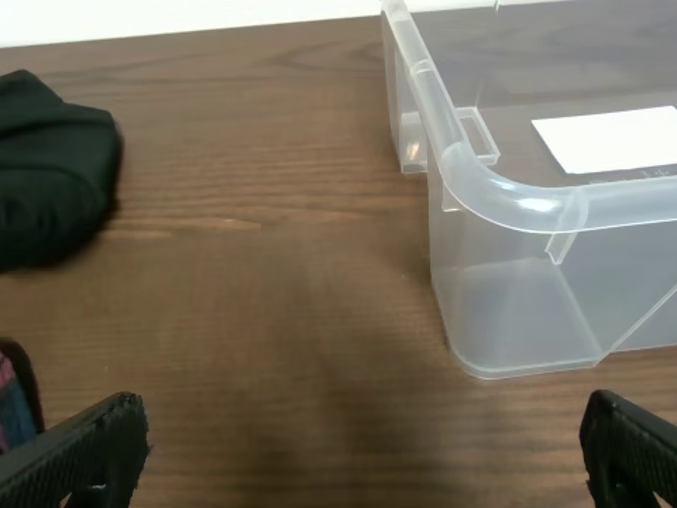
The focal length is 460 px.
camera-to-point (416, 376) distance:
0.24 meters
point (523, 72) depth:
0.38 meters
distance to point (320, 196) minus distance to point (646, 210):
0.21 meters
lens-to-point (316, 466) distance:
0.21 meters
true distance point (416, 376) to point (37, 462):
0.19 meters
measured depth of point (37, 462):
0.07 meters
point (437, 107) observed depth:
0.16 meters
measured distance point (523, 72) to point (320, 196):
0.21 meters
